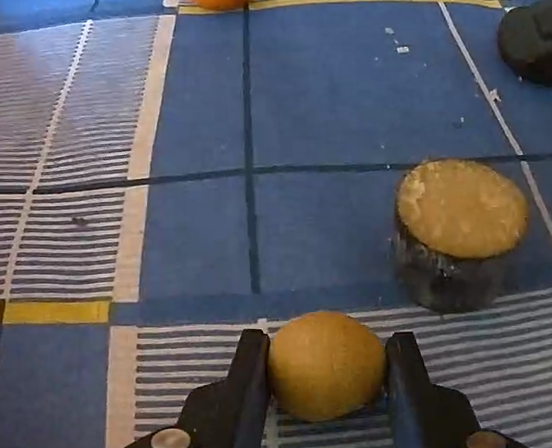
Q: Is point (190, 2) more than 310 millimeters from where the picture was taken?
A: No
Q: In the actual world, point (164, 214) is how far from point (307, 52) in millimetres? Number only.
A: 96
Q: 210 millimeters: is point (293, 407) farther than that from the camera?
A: No
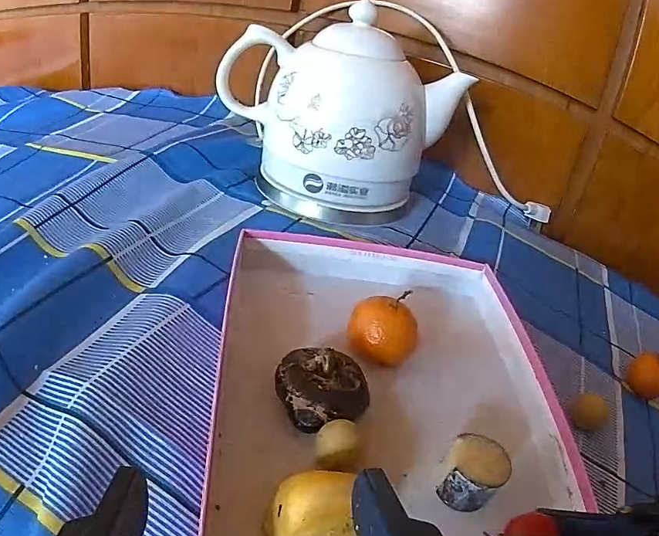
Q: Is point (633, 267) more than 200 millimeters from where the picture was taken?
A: Yes
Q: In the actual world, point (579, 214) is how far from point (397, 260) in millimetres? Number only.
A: 329
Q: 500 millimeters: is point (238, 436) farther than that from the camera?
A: No
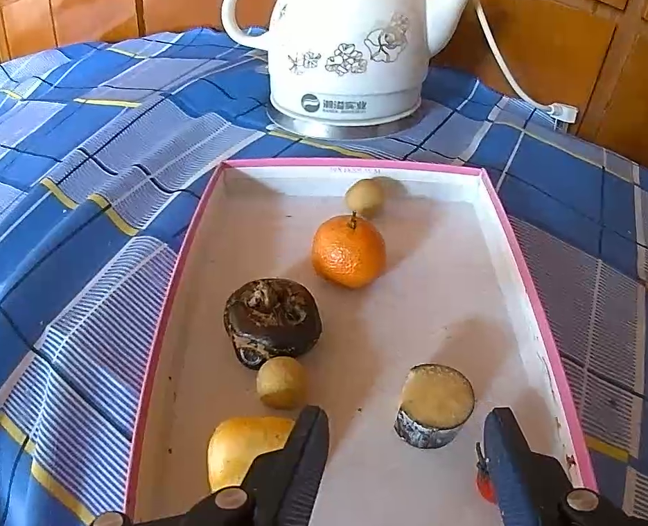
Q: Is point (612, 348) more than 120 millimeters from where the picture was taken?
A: Yes
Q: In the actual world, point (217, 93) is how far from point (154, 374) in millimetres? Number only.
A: 343
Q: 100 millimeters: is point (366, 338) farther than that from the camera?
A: Yes
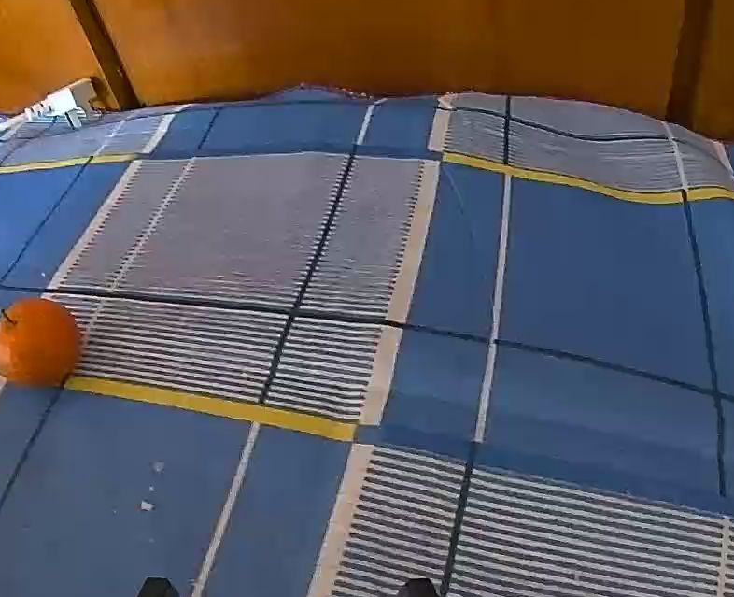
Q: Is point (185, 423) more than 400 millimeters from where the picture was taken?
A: No
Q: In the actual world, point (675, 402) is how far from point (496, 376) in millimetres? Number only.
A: 71
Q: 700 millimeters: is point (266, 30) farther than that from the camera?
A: No
